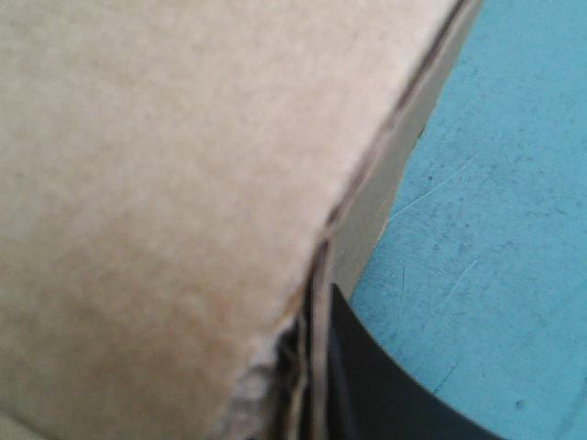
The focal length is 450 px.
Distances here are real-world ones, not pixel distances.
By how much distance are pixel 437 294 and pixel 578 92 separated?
5.44 inches

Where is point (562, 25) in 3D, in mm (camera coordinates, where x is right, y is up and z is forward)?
(155, 100, 262)

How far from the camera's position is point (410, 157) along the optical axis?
248 mm

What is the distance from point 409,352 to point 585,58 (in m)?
0.191

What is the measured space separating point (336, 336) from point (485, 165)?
0.186 m

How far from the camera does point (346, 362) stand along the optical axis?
8.1 centimetres

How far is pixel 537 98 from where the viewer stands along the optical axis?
253mm

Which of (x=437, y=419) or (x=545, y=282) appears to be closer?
(x=437, y=419)

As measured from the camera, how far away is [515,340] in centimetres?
22.0

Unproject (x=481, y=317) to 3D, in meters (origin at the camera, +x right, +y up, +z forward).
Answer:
(0.092, -0.058, 0.224)

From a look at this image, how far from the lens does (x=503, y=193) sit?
24.0cm

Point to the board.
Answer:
(164, 183)

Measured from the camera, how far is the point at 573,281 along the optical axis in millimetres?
226

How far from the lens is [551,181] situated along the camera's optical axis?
0.787 ft

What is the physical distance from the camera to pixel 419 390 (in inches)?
2.88

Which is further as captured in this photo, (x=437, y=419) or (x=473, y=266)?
(x=473, y=266)

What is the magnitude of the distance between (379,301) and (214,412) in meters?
0.173
